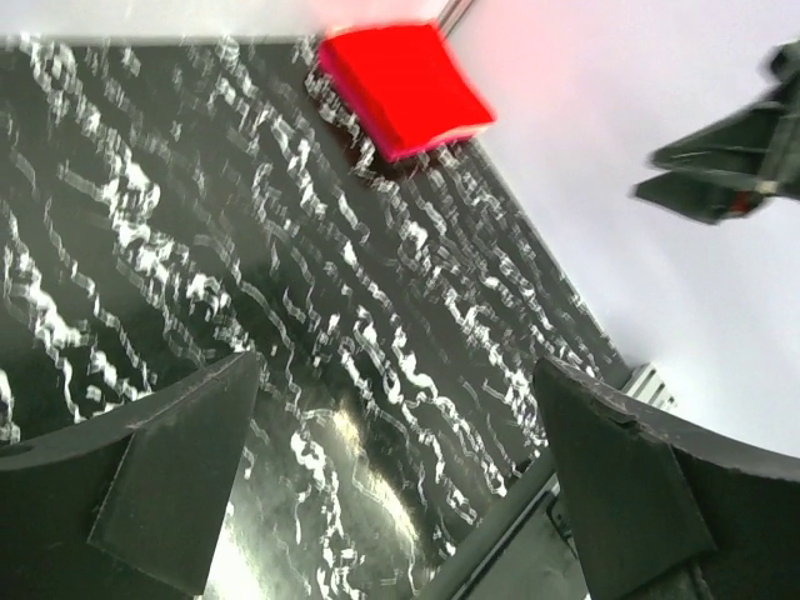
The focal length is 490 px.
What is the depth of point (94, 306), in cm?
43.9
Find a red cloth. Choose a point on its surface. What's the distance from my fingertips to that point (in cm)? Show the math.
Where the fingertips would meet: at (395, 368), depth ~ 14.9 cm
Red cloth: at (395, 74), depth ~ 75.6 cm
Ahead = object depth - fingertip depth = 75.6 - 14.9 = 60.7 cm
Right of the fingertips ~ -0.8 cm
Down from the fingertips ~ -37.8 cm
Straight-line distance = sqrt(ahead**2 + right**2 + down**2) = sqrt(60.7**2 + (-0.8)**2 + (-37.8)**2) = 71.5 cm
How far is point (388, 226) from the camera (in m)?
0.676
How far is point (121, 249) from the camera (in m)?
0.472
